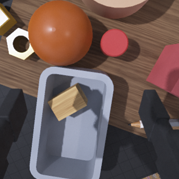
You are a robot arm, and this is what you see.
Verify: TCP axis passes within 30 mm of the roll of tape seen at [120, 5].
nope
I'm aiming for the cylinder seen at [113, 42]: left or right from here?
My answer: right.
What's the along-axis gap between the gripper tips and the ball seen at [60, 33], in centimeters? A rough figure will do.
About 5 cm, forward only.
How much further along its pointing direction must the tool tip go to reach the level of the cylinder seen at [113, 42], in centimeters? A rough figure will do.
It's 7 cm.
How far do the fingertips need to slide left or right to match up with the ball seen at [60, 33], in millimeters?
For the ball seen at [60, 33]: 20 mm left.
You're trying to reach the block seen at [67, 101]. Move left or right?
Left, I think.
